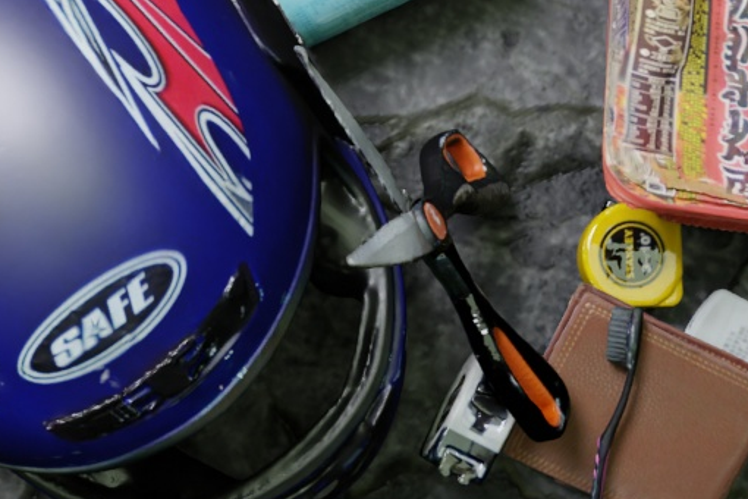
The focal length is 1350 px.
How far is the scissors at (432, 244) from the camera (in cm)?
62.9
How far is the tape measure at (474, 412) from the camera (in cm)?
69.4
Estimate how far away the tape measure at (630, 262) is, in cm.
72.0
